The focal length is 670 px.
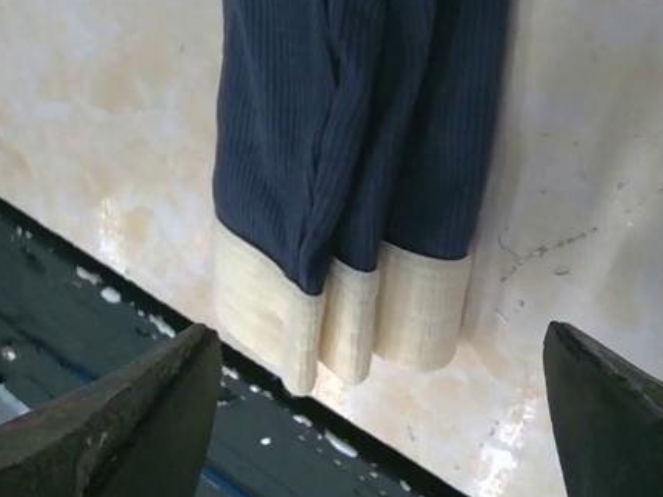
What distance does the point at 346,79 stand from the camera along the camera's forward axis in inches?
5.91

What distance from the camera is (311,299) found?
0.596 ft

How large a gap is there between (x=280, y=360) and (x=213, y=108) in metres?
0.087

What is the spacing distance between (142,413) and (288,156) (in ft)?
0.279

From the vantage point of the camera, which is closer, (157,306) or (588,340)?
(588,340)

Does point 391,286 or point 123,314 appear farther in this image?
point 123,314

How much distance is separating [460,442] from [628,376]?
4.60 inches

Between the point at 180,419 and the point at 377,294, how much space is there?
0.078m

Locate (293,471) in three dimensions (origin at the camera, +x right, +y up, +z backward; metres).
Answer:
(-0.015, -0.090, -0.271)

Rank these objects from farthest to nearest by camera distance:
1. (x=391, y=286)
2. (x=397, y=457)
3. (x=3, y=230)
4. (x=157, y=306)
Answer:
(x=3, y=230), (x=157, y=306), (x=397, y=457), (x=391, y=286)

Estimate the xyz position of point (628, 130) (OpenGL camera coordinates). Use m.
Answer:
(0.069, 0.028, -0.148)

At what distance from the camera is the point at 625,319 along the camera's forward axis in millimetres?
165

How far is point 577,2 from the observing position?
145 mm

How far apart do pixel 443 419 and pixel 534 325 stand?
0.169 feet

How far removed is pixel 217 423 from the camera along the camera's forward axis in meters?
0.291

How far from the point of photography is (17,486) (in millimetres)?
72

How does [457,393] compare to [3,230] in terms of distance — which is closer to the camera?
[457,393]

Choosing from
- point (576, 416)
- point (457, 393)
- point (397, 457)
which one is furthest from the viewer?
point (397, 457)

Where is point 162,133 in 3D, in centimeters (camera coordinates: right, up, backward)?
(-6.0, 4.2, -24.6)

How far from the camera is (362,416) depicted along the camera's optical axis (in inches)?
9.36

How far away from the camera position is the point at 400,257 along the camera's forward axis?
0.591ft

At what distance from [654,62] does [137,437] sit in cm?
12.7

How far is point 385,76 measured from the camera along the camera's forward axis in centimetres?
15.3
